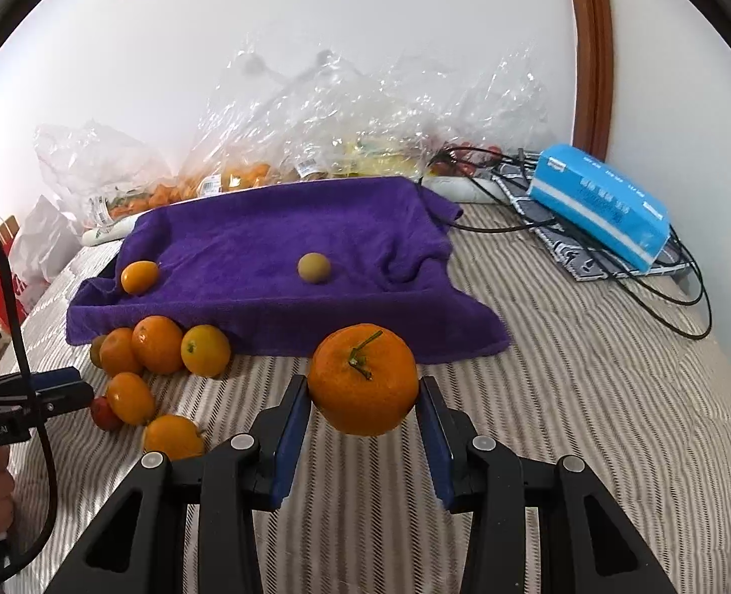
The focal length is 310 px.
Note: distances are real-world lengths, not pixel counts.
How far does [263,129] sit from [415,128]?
225 mm

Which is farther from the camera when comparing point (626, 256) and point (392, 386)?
point (626, 256)

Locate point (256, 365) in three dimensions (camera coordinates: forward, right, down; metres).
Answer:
(0.190, -0.071, 0.044)

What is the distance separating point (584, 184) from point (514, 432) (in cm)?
24.0

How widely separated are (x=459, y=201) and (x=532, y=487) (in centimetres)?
33.7

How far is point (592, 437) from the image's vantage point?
0.13 meters

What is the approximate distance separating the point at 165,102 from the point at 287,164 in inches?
11.71

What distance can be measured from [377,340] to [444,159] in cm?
30.6

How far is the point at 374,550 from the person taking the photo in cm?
10.2

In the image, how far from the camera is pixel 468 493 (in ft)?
0.20

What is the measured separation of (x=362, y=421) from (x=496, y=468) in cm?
5.0

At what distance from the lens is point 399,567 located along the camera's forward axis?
95 millimetres

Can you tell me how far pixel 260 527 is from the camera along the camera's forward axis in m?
0.11

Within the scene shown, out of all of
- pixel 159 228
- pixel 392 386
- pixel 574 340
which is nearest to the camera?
pixel 392 386

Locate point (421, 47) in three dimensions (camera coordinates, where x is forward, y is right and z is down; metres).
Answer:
(0.362, 0.087, -0.388)

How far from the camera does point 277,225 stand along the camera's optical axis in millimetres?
326

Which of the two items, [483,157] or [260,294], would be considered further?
[483,157]

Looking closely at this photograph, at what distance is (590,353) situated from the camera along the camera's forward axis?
6.75 inches

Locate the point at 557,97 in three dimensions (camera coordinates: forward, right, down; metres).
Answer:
(0.394, 0.345, -0.363)

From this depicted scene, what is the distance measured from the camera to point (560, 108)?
1.334 feet

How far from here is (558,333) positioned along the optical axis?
0.618ft

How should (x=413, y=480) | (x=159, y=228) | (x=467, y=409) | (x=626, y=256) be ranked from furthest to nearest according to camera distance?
(x=159, y=228), (x=626, y=256), (x=467, y=409), (x=413, y=480)

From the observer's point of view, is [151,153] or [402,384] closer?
[402,384]
